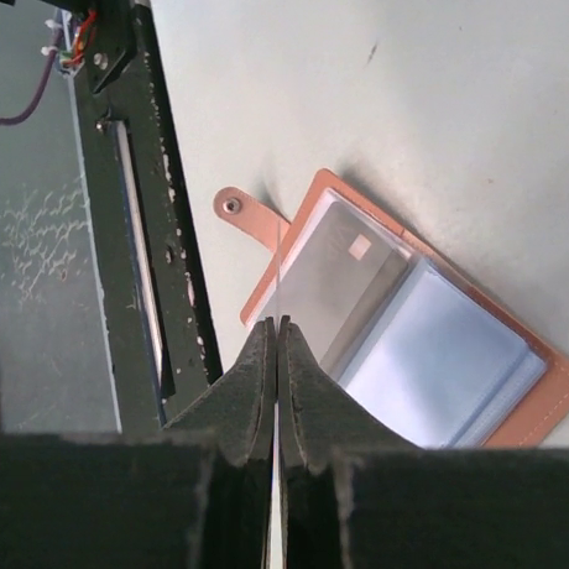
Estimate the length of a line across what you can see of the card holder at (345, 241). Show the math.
True size: about 21.3 cm
Opposite edges: (216, 195), (544, 437)
Apparent size = sqrt((544 - 216)^2 + (437 - 195)^2) = 408 px
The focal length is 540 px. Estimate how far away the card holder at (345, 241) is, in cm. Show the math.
Depth = focal length * true size / apparent size = 540 * 21.3 / 408 = 28.2 cm
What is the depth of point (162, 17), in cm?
41.5
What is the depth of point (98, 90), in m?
0.472
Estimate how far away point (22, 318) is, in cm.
58.8
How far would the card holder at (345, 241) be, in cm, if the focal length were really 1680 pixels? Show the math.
Depth = focal length * true size / apparent size = 1680 * 21.3 / 408 = 87.7 cm
